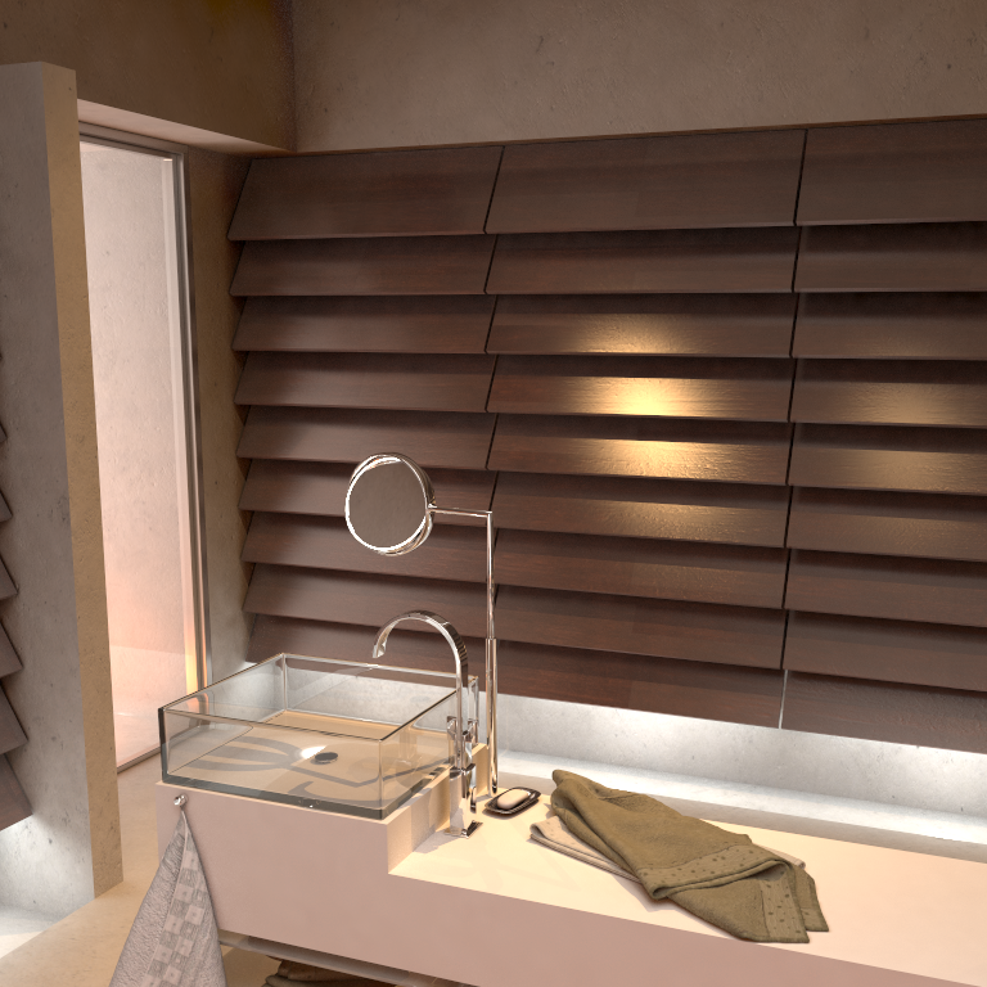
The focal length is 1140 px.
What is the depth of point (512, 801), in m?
1.942
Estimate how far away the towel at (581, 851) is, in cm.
176.9
